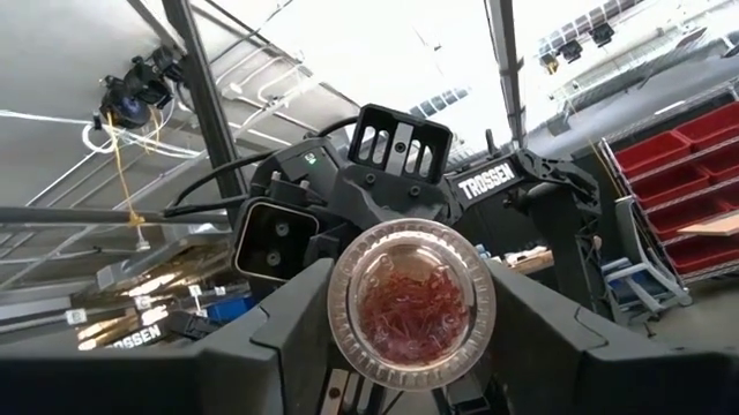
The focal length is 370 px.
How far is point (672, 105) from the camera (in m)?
3.84
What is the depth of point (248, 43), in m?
2.97
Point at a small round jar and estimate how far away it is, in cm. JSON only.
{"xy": [411, 289], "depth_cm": 9.0}
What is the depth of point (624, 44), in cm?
377.0
